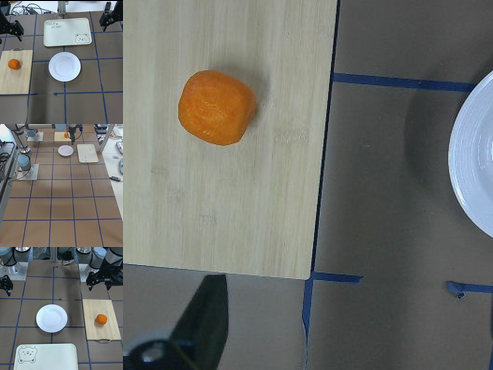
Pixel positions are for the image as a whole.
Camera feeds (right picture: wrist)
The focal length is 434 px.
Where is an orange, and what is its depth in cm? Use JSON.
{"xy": [215, 108], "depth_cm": 41.3}
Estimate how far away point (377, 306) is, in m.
0.534
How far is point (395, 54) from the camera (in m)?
0.473
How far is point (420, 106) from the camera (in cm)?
48.5
